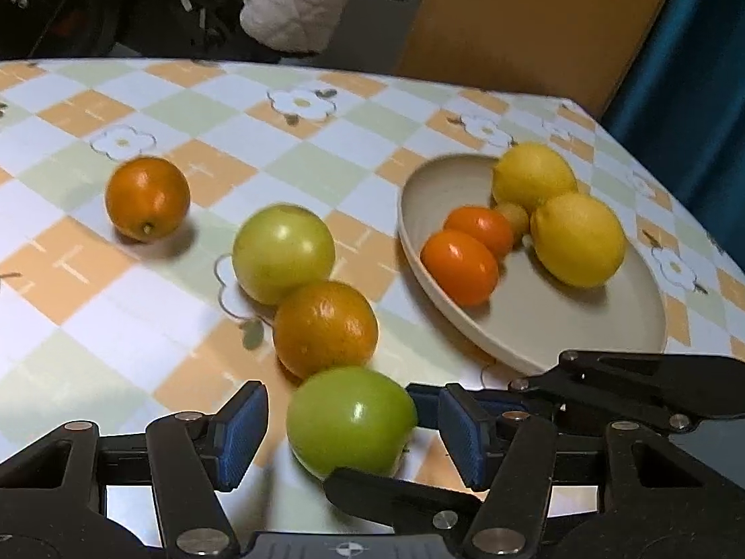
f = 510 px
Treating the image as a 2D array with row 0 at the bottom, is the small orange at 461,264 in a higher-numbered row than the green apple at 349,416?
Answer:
yes
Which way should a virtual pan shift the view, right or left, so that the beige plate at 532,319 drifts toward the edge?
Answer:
left
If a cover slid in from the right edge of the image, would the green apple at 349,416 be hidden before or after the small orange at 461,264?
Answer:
after
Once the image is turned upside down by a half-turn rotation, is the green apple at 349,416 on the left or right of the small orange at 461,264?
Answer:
right
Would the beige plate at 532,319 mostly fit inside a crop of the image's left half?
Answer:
no
